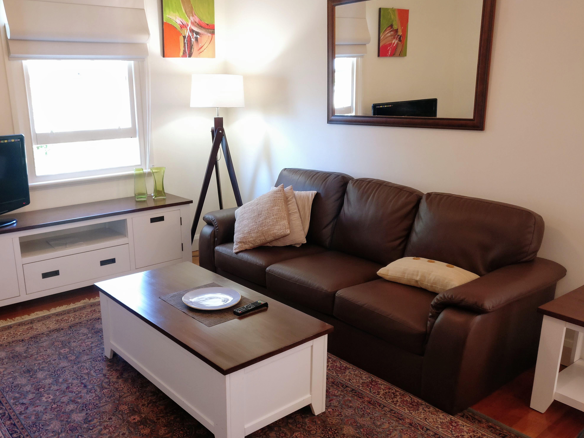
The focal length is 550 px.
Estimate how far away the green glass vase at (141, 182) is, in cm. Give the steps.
Endpoints: (139, 167), (141, 201)
Actual span ≈ 26.8 cm
Apparent span = √((141 − 139)² + (201 − 167)²) = 34 px
Distance = focal length × actual span ÷ apparent span = 550 × 26.8 ÷ 34 = 433.5 cm
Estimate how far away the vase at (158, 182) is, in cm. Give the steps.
Endpoints: (157, 166), (158, 198)
Actual span ≈ 25.8 cm
Apparent span = √((158 − 157)² + (198 − 166)²) = 32 px
Distance = focal length × actual span ÷ apparent span = 550 × 25.8 ÷ 32 = 443.4 cm
